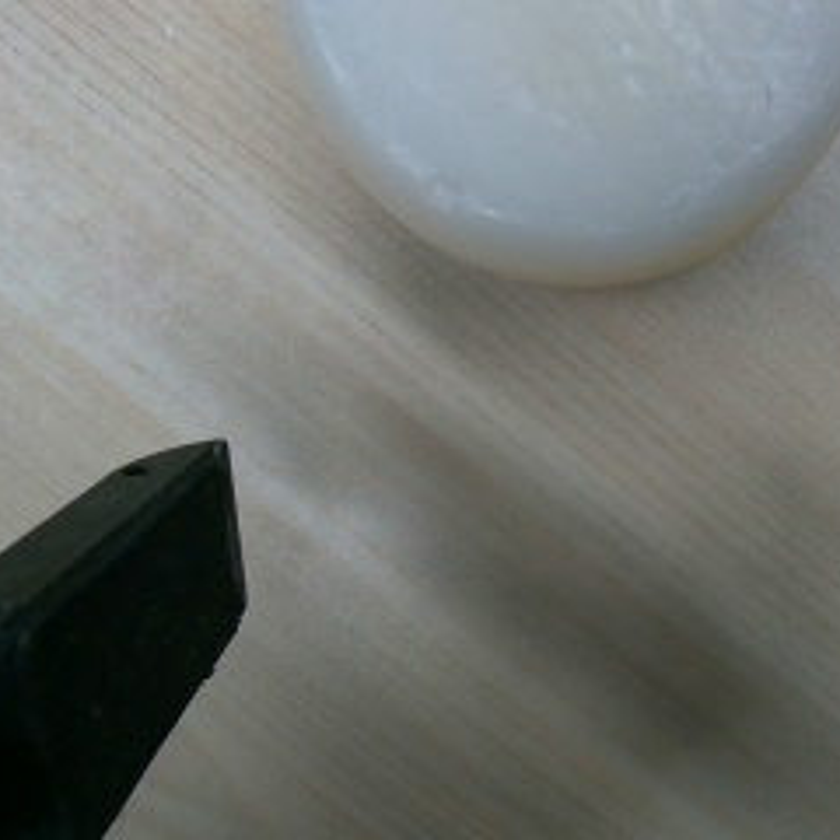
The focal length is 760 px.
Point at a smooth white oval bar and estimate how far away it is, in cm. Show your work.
Position in the image: (579, 134)
Opposite edges: (337, 143), (827, 143)
Apparent span = 827 - 337 = 490 px
Actual span ~ 5.0 cm
Distance = focal length * actual span / apparent span = 760 * 5.0 / 490 = 7.8 cm
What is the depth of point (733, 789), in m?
0.132
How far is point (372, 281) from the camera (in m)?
0.115
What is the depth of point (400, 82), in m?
0.074
